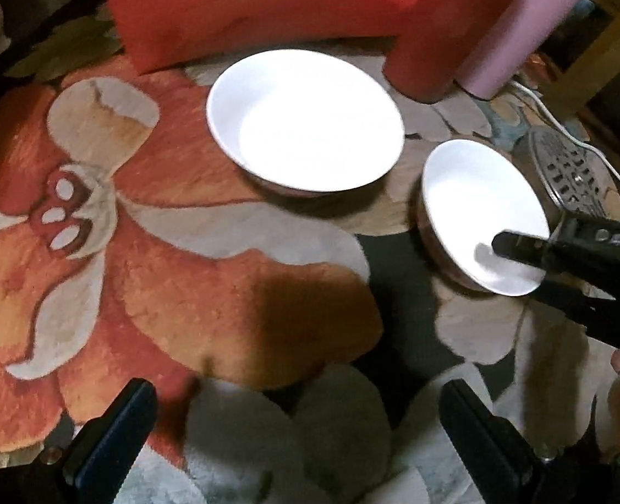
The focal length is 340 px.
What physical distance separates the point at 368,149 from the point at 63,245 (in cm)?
19.8

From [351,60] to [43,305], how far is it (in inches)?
12.59

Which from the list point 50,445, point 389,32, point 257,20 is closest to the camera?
point 50,445

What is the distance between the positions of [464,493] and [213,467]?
0.169 m

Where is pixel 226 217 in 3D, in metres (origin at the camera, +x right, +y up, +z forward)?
(-0.051, 0.022, 0.202)

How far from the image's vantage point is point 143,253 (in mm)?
182

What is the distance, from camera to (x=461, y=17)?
19.5cm

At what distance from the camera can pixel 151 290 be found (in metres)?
0.176

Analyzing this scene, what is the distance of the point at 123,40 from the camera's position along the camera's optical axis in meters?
0.194

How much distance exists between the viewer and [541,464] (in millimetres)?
55

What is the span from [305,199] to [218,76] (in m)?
0.132

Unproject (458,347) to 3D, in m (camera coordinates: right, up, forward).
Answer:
(0.101, -0.063, 0.207)

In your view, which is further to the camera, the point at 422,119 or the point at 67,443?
the point at 422,119

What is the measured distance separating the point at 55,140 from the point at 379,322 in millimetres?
269

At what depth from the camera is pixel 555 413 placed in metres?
0.208

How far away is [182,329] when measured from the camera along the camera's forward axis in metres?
0.173

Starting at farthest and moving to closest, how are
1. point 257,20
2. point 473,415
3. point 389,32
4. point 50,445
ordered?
1. point 389,32
2. point 257,20
3. point 50,445
4. point 473,415

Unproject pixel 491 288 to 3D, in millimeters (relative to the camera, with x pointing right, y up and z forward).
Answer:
(104, -18, 173)

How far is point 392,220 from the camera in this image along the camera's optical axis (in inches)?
9.01

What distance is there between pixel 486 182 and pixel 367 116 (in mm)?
99

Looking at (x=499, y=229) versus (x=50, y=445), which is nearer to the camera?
(x=50, y=445)

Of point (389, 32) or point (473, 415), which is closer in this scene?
point (473, 415)

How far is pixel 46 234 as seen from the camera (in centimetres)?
17.0
